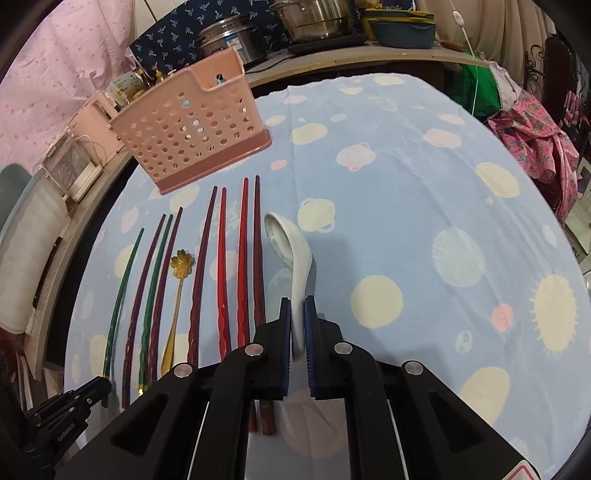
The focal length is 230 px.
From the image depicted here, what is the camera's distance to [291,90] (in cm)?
39.8

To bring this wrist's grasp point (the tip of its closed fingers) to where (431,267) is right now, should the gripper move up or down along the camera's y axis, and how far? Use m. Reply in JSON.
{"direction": "up", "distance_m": 0.023}

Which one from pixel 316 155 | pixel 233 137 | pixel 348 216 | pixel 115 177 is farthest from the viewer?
pixel 115 177

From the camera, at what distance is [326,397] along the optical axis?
66mm

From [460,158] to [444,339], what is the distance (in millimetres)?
180

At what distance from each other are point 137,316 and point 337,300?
200 millimetres

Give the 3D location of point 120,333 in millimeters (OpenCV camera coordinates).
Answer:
(-195, 93, 183)

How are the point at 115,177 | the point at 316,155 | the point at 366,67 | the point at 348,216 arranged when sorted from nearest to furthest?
the point at 348,216 → the point at 316,155 → the point at 115,177 → the point at 366,67

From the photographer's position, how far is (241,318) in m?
0.154

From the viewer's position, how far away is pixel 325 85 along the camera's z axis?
1.226 ft

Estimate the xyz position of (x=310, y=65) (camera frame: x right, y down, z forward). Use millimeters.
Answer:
(35, -470, 450)

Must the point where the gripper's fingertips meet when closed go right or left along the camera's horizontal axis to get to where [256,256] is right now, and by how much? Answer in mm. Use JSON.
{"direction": "left", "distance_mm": 34}

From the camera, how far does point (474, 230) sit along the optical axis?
13.8 centimetres

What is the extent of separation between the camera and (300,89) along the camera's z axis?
15.28 inches

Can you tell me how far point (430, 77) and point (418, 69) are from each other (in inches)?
2.32

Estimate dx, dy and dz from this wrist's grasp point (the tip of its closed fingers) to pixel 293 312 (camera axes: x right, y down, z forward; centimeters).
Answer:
(-0.3, -0.3, -1.5)

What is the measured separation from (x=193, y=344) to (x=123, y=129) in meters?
0.272

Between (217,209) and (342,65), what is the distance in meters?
0.544

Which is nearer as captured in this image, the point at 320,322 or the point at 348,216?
the point at 320,322

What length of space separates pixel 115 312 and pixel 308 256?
24.0 centimetres

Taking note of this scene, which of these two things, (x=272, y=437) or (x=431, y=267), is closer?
(x=272, y=437)

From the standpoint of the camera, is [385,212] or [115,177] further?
[115,177]

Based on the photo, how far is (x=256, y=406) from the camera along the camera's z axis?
0.397 feet

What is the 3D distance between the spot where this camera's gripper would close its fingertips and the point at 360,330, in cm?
4.1

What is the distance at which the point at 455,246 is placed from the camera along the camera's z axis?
0.138m

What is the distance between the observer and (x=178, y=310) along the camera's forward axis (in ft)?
0.585

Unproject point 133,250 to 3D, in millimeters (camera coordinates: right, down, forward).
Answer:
(-217, 2, 248)
